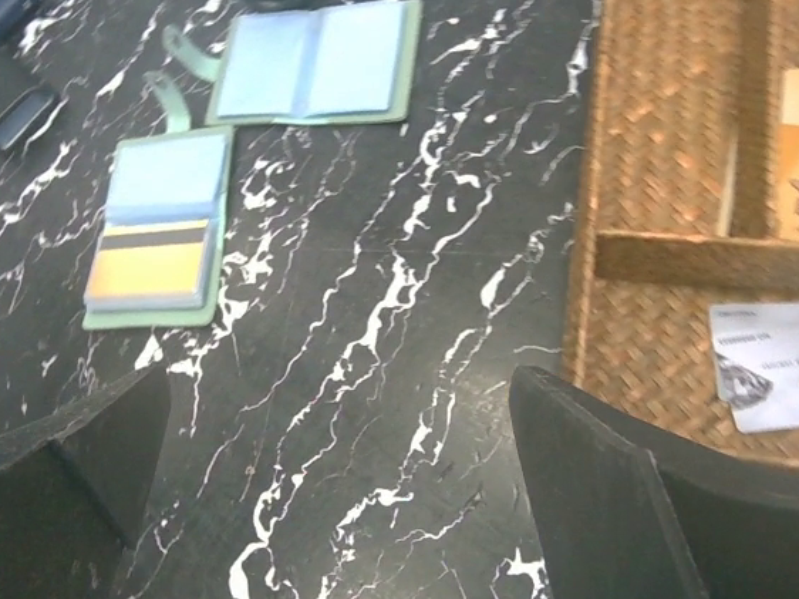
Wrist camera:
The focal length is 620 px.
Given the gripper's current pointing direction, how far ahead of the fingertips is the grey-green strap at (x=188, y=54) in cm?
37.8
The grey-green strap at (x=188, y=54) right of the gripper? (Y/N)
N
